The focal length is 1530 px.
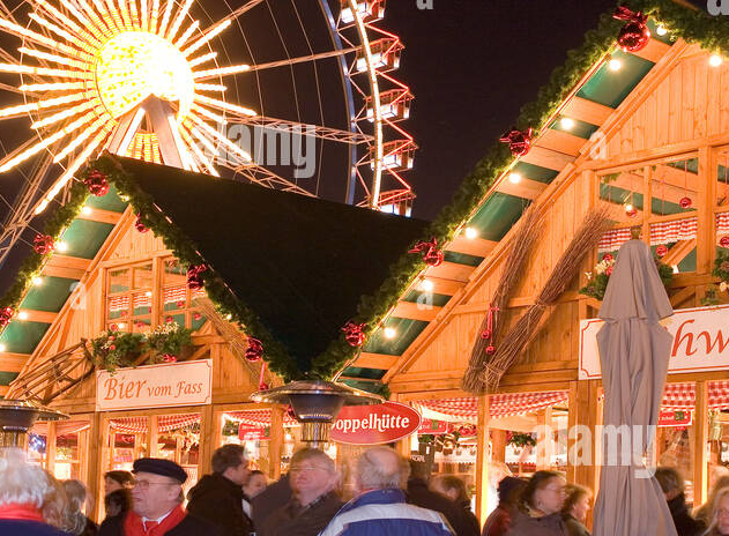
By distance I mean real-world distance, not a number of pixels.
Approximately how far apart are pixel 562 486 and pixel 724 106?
521cm

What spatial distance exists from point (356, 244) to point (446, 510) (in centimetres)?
1090

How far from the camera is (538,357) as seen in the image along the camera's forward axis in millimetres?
14433

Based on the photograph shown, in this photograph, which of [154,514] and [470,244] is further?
[470,244]

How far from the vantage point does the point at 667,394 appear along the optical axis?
13593mm

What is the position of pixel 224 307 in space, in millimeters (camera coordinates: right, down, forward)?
(-1542, 441, 16827)

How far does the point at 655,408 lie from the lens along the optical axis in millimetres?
10128

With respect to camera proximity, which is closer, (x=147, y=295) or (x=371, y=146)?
(x=147, y=295)

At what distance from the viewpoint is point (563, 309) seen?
564 inches

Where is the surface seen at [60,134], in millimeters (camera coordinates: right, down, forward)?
(-4629, -2030, 22985)

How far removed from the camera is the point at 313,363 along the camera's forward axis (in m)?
15.7

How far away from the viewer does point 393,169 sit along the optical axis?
88.4ft

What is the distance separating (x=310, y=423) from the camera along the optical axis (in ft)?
47.1

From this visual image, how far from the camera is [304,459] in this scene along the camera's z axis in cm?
812

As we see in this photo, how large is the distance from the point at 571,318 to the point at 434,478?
3.26 metres

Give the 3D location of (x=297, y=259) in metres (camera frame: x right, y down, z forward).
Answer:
(-0.83, -0.11, 18.97)

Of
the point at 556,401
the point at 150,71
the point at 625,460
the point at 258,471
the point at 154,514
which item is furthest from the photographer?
the point at 150,71

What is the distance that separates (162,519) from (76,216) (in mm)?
13274

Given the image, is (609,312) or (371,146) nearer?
(609,312)

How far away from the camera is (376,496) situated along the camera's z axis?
19.2 ft

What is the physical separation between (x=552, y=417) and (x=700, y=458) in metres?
3.83

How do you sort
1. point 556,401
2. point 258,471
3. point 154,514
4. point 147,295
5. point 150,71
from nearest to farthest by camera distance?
1. point 154,514
2. point 258,471
3. point 556,401
4. point 147,295
5. point 150,71

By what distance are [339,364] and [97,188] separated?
17.5ft
